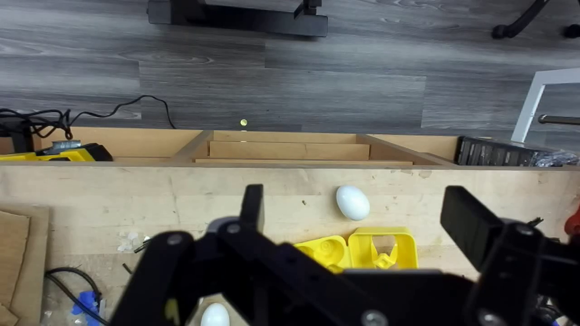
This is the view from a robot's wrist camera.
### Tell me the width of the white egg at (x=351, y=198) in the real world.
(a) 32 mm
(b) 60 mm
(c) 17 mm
b

